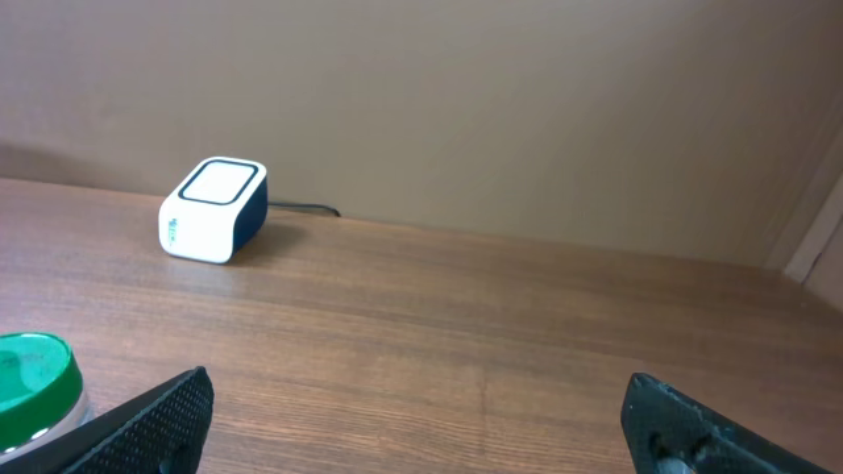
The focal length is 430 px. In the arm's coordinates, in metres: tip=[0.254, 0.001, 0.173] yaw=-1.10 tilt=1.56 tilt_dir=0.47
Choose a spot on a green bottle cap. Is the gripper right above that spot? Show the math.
Green bottle cap: at (40, 370)
Spot straight below the gripper: below the picture
Error right in the picture ≈ -0.183 m
Error up in the picture ≈ 0.093 m
Picture right, in the arm's axes = (cos(yaw), sin(yaw)) = (cos(-1.10), sin(-1.10)) = (0.454, -0.891)
Picture up, in the arm's axes = (-sin(yaw), cos(yaw)) = (0.891, 0.454)
Move = error right · picture right + error up · picture up = -0.183 · (0.454, -0.891) + 0.093 · (0.891, 0.454) = (0.000, 0.205) m
Target = tip + move = (0.254, 0.001) + (0.000, 0.205) = (0.254, 0.206) m
Length of the move = √(0.000² + 0.205²) = 0.205 m
Lined up (within 0.02 m)? 0.205 ≥ 0.02, so no
